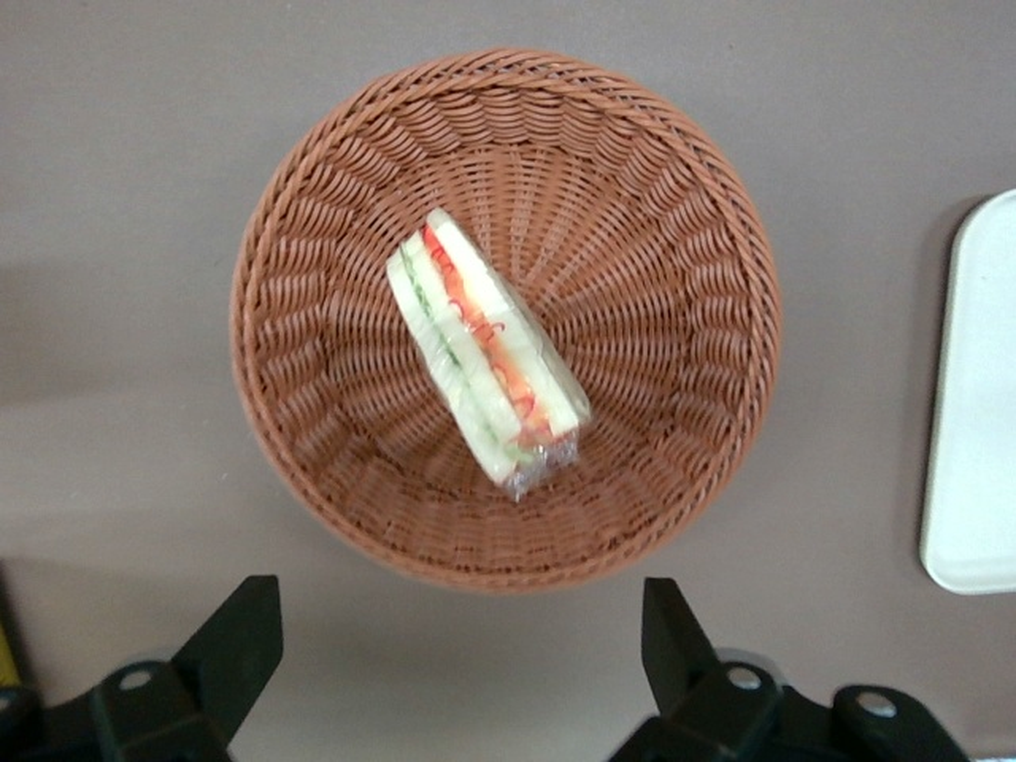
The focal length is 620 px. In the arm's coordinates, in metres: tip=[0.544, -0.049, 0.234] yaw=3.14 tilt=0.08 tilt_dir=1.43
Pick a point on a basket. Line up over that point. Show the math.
Basket: pixel (683, 396)
Where the gripper would land: (485, 450)
Gap right in the picture ≈ 0.114 m
Gap up in the picture ≈ -0.006 m (as if seen from straight overhead; perspective puts the point's pixel above the landing spot)
Picture right, in the arm's axes = (cos(yaw), sin(yaw)) = (cos(3.14), sin(3.14)) = (-1.000, 0.002)
Picture up, in the arm's axes = (-sin(yaw), cos(yaw)) = (-0.002, -1.000)
Move = gap right · picture right + gap up · picture up = 0.114 · (-1.000, 0.002) + (-0.006) · (-0.002, -1.000) = (-0.114, 0.006) m
New position = tip + move = (0.544, -0.049) + (-0.114, 0.006) = (0.430, -0.043) m
Length of the move = √((-0.114)² + 0.006²) = 0.114 m
Lined up to begin with (within 0.02 m)? 0.114 ≥ 0.02, so no
